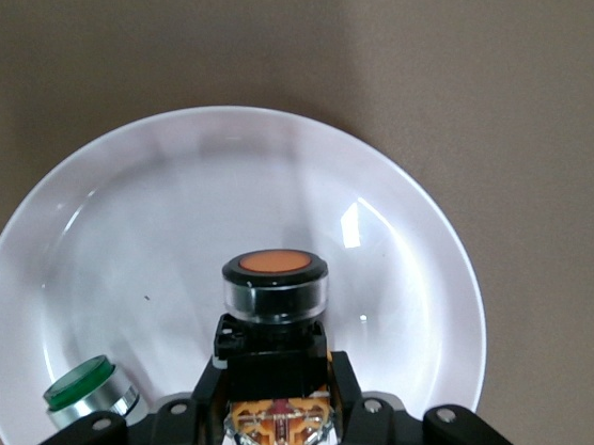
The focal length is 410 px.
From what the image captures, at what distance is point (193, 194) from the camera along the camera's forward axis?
154mm

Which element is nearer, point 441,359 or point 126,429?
point 126,429

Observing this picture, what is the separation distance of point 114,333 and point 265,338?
6.9cm

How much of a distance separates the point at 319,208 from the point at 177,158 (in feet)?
0.178

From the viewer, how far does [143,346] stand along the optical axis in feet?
0.545

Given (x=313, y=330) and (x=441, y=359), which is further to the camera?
(x=441, y=359)

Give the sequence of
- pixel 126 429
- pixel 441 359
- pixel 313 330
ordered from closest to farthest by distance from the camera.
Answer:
pixel 126 429
pixel 313 330
pixel 441 359

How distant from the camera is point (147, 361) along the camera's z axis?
6.59 inches

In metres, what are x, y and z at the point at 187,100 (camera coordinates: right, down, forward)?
(-0.040, -0.045, 0.152)

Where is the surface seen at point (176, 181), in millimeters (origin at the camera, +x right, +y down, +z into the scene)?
(-44, -15, 152)

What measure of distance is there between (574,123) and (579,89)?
1.3cm

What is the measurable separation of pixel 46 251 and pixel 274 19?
118 millimetres

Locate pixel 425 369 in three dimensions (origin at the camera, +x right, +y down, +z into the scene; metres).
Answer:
(0.052, 0.060, 0.166)

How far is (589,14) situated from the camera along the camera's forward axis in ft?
0.480

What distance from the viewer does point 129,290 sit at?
0.161 metres

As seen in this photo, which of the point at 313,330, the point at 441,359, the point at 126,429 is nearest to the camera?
the point at 126,429

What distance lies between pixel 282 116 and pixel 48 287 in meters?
0.109

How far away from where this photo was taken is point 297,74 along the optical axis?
0.150 meters

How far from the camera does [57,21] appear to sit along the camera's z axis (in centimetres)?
14.6

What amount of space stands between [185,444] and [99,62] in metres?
0.129

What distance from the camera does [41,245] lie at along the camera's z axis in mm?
150

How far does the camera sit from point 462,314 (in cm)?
15.6
